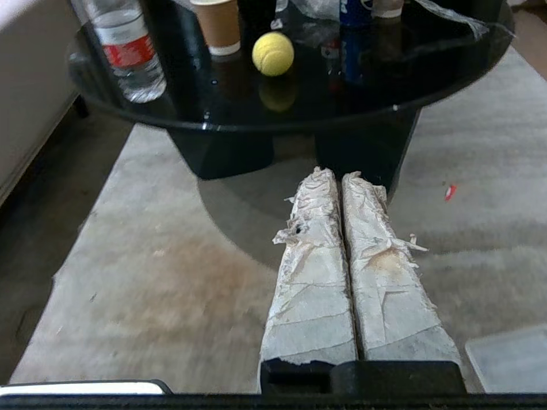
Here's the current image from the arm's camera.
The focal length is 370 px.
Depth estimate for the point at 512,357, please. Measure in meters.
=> It's about 0.641 m away.
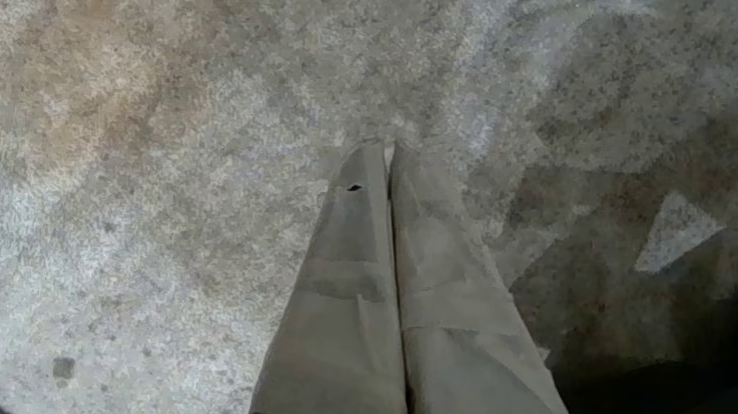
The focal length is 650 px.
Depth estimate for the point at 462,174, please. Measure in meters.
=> It's about 0.474 m away.
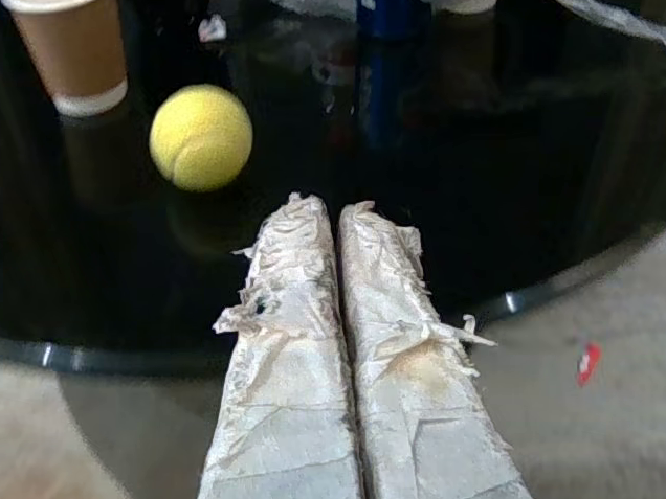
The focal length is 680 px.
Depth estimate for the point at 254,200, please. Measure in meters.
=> It's about 0.439 m away.
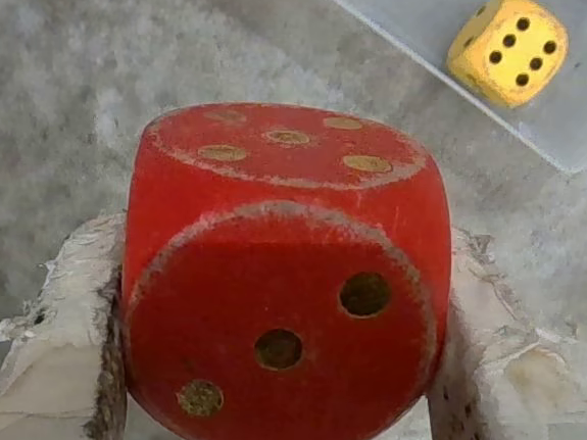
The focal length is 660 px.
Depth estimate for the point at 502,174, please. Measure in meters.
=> It's about 0.466 m away.
